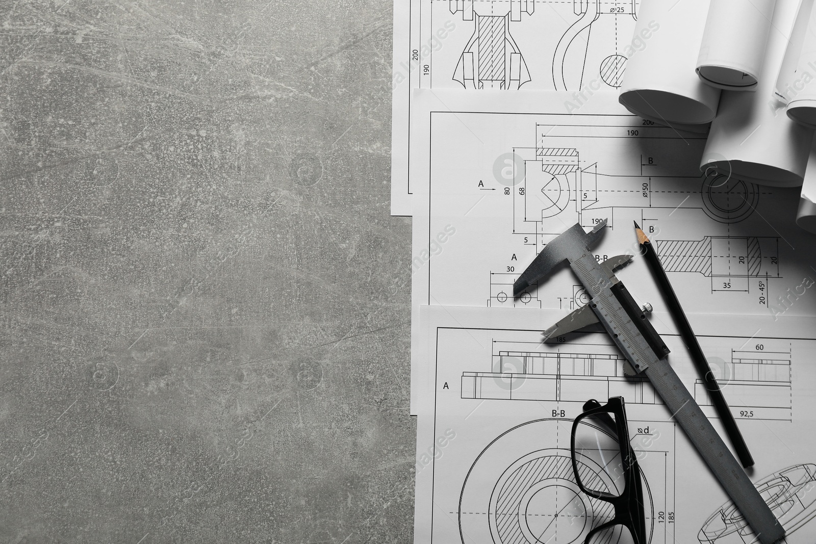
In the real world, the longest dimension of the sharpened pencil @ column 693, row 346 is about 17 cm.
The camera sees the sharpened pencil @ column 693, row 346 at a depth of 39 cm.
